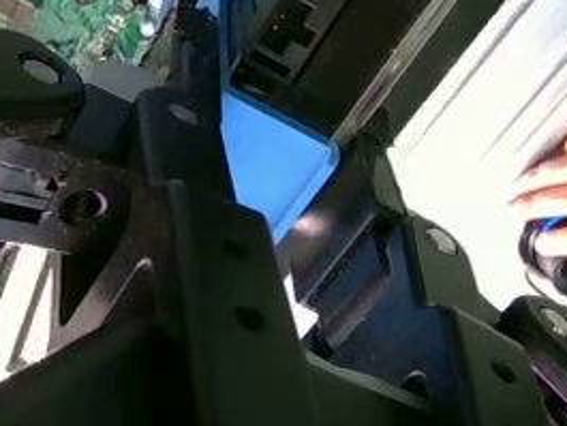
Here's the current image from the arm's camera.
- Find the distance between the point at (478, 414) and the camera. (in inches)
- 3.5 in
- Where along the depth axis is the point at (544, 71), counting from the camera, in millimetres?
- 490 mm
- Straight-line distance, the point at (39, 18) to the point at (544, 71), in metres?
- 0.285 m
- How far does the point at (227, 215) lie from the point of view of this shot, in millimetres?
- 95 mm
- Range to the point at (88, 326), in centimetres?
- 10.0 cm
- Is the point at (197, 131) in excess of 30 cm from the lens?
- nope
